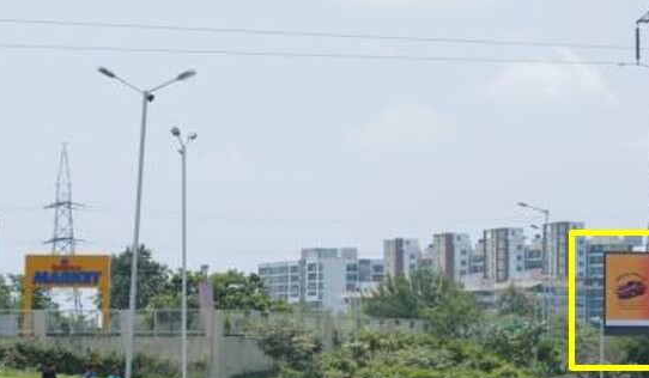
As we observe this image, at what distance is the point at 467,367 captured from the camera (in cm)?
6420

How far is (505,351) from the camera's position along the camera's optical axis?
7335 cm

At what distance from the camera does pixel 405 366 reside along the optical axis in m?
62.9

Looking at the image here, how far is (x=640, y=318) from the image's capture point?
57.9 meters

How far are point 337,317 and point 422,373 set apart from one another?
16591 millimetres

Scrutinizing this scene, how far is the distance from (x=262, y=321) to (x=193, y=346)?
4.10 m

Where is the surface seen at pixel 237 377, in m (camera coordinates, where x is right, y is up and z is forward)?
(-4.04, -8.78, 67.48)

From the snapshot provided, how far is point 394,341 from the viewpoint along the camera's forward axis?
69.6 meters

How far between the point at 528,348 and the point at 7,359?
26.2 metres

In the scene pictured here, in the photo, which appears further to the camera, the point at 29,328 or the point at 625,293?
the point at 29,328

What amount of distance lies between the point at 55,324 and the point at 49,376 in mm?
27035

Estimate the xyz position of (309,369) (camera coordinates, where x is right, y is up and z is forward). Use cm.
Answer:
(-68, -814, 6538)

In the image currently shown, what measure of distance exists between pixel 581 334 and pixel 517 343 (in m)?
5.09

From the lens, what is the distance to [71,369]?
66451 millimetres

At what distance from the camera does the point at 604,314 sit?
57840 millimetres

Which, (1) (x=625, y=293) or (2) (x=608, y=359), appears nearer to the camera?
(1) (x=625, y=293)

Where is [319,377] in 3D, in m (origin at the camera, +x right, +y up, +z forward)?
(-0.22, -7.71, 59.18)

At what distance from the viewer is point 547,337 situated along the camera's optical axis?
79.3 m

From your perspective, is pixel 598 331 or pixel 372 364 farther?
pixel 598 331

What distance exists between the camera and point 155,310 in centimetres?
7011

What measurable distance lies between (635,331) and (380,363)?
11.9m
